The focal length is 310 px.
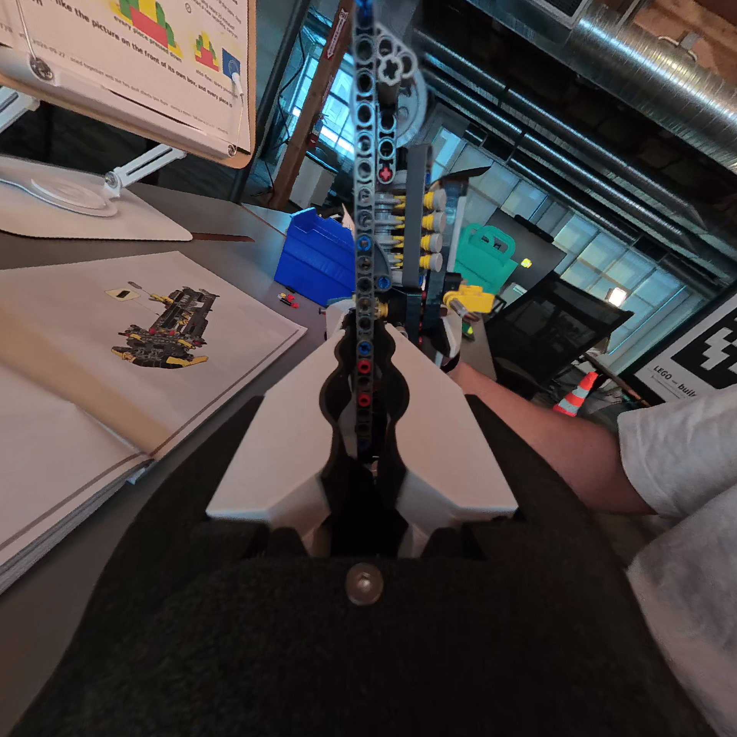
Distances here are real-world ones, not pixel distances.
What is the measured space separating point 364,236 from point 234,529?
0.103 meters

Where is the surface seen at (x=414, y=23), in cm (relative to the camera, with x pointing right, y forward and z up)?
(58.6, 391.7, 436.9)

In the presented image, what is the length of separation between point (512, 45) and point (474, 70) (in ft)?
1.814

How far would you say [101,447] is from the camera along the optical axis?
0.163 meters

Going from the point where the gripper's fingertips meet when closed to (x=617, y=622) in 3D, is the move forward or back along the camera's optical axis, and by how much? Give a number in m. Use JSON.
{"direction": "back", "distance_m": 0.104}

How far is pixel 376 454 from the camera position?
14.3 cm

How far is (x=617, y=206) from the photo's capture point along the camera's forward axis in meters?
4.841

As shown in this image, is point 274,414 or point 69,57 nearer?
point 274,414

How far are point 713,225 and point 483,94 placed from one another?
355.0 centimetres

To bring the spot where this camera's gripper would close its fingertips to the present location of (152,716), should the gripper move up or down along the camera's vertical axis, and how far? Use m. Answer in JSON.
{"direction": "down", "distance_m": 0.057}

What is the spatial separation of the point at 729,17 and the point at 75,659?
4.893m

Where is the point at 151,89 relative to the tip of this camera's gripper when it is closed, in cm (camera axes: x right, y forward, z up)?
(-20.8, 14.4, 25.3)

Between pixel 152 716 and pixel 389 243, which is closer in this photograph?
pixel 152 716

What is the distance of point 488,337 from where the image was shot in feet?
4.705

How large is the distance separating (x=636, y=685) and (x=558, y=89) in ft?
18.643

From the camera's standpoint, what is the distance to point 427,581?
50mm

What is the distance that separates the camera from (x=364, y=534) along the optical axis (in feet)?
0.615

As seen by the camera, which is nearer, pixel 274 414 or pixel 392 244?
pixel 274 414

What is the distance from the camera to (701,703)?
224mm

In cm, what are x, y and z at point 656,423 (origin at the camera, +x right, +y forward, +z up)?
(30.3, 32.6, -5.8)

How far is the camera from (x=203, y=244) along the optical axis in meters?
0.464

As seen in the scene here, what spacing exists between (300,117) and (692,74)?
3.646 m

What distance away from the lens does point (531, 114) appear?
164.66 inches

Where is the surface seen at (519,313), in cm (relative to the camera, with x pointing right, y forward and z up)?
(68.4, 139.6, 24.7)

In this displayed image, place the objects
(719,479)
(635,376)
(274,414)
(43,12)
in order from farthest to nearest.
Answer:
(635,376)
(719,479)
(43,12)
(274,414)

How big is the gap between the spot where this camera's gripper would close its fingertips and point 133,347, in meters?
0.203

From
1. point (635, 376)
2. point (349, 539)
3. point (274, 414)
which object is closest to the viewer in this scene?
point (274, 414)
